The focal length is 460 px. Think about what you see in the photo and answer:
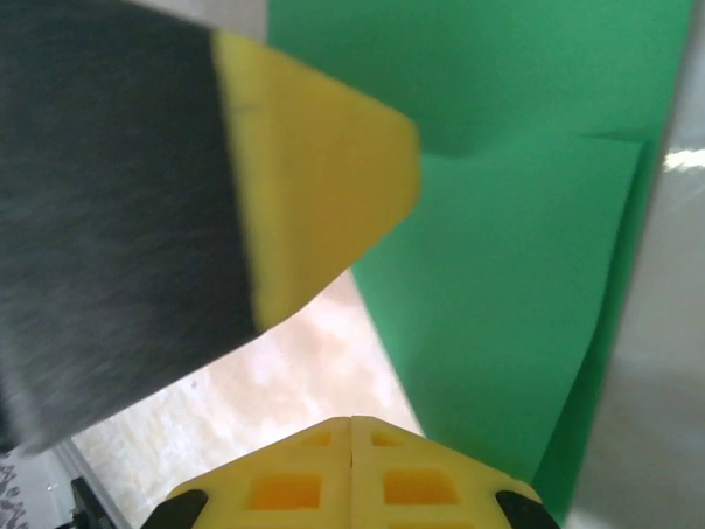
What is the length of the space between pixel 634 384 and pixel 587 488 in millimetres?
24

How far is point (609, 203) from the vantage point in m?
0.072

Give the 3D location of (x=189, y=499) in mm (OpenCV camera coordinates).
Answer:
(-22, 31, 61)

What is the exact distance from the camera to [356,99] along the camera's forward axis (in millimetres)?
63

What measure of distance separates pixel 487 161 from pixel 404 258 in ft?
0.095

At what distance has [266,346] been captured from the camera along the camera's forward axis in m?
0.152

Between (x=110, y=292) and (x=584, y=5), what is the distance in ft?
0.248

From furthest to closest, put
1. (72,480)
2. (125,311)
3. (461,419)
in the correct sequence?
1. (72,480)
2. (461,419)
3. (125,311)

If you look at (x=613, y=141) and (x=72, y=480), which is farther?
(x=72, y=480)

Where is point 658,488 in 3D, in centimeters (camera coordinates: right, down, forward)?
(5.1, 3.7, 7.5)

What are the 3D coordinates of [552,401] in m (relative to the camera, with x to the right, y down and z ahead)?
(0.037, 0.025, 0.085)

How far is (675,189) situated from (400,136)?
0.135ft

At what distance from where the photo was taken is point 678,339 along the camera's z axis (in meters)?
0.069

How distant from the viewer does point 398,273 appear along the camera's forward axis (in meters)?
0.105

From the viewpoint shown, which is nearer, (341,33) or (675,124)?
(675,124)

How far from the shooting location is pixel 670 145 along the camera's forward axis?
6.5 centimetres

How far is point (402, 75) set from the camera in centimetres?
9.4

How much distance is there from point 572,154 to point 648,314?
2.8 centimetres

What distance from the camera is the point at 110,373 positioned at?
0.044 m

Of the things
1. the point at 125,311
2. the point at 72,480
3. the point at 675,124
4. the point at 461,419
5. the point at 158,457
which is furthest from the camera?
the point at 72,480

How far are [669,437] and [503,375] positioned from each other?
28 millimetres

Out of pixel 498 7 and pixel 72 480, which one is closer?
pixel 498 7

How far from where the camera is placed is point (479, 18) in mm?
80
